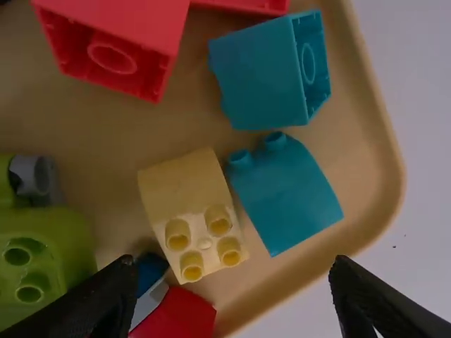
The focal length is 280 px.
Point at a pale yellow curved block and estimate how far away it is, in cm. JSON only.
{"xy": [184, 189], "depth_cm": 10.3}
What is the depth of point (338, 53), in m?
0.111
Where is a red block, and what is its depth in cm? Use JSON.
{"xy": [116, 42], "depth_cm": 7.0}
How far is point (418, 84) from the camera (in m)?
0.127
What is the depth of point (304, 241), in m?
0.146
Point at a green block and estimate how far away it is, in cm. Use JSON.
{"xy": [42, 261], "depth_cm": 8.5}
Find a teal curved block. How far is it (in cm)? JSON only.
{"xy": [288, 193], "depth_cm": 10.2}
